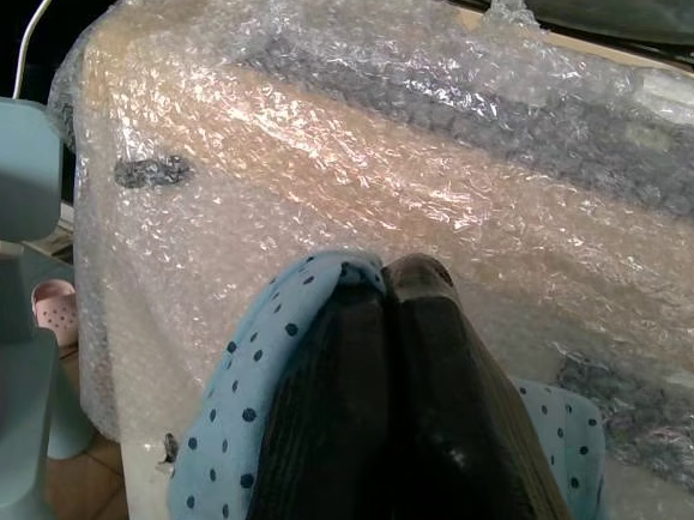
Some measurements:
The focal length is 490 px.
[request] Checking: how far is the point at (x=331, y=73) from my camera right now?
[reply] 22.8 centimeters
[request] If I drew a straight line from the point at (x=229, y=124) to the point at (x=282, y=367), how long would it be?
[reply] 20.0 centimeters
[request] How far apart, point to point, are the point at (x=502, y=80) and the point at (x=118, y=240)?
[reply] 23.7 centimeters
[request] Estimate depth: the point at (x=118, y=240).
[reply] 29.9 centimeters
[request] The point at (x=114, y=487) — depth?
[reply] 88.3 centimeters
